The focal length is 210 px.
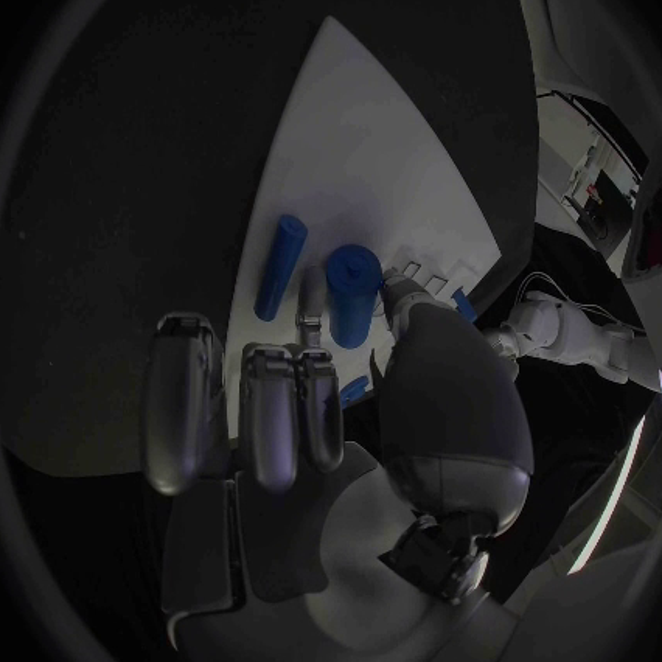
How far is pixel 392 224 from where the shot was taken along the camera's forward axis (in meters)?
0.12

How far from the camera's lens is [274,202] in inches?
3.22

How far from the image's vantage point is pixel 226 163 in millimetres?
64

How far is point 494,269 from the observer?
0.31 m

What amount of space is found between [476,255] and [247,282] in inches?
10.11

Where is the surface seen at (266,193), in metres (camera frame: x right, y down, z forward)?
(-0.027, -0.045, 0.077)

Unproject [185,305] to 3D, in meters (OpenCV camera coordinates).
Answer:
(-0.078, -0.010, 0.097)

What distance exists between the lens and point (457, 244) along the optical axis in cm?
17.5

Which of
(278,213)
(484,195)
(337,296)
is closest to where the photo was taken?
(278,213)

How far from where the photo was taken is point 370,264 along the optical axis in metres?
0.11

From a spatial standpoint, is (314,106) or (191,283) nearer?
(314,106)

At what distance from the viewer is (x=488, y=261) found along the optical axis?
0.26 m

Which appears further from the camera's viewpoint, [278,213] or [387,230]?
[387,230]

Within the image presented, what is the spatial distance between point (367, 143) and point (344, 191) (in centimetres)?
2.2

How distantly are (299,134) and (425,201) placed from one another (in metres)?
0.09

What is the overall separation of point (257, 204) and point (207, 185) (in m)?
0.02

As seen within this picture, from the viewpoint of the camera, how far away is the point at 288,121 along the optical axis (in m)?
0.06

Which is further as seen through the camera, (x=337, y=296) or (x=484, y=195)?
(x=484, y=195)

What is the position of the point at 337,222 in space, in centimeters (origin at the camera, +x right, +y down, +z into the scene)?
(0.3, -4.5, 10.3)

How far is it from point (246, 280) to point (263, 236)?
0.074 ft

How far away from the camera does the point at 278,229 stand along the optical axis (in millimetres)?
87

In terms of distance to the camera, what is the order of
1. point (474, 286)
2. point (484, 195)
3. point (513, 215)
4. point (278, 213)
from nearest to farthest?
1. point (278, 213)
2. point (484, 195)
3. point (513, 215)
4. point (474, 286)
